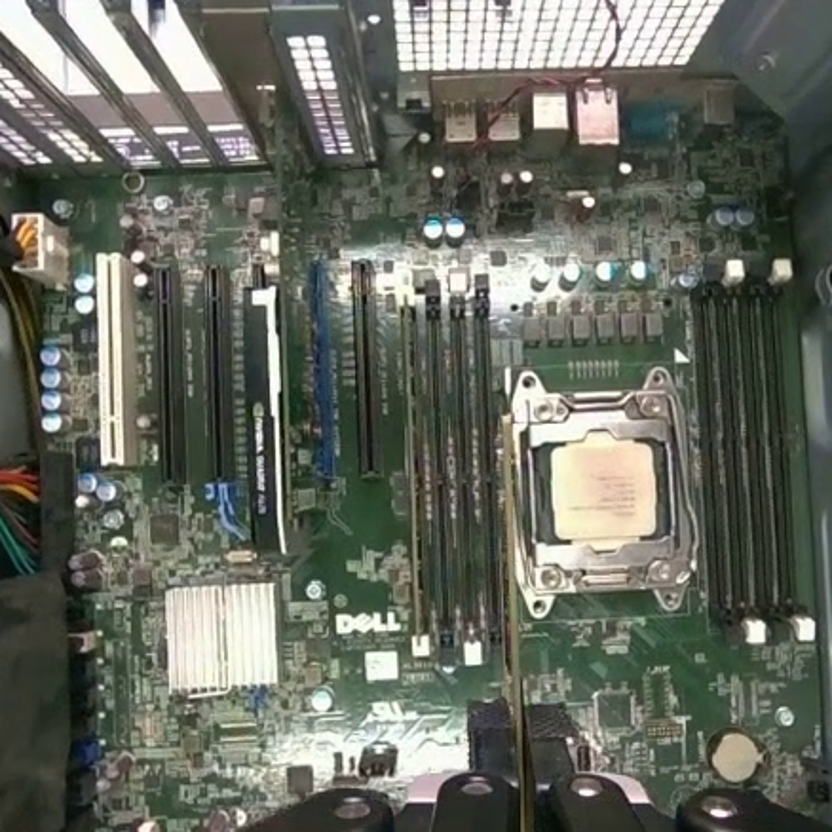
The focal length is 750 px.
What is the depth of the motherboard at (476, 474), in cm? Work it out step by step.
Physical size ≈ 30.5 cm
Opposite edges: (77, 507), (802, 448)
Apparent size = √((802 − 77)² + (507 − 448)²) = 727 px
Distance = focal length × physical size ÷ apparent size = 750 × 30.5 ÷ 727 = 31.5 cm
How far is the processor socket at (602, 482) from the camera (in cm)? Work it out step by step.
Physical size ≈ 8.3 cm
Opposite edges: (598, 392), (607, 591)
Apparent size = √((607 − 598)² + (591 − 392)²) = 199 px
Distance = focal length × physical size ÷ apparent size = 750 × 8.3 ÷ 199 = 31.3 cm
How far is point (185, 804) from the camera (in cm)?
30.7
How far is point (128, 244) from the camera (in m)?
0.315
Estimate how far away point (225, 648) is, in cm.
30.3
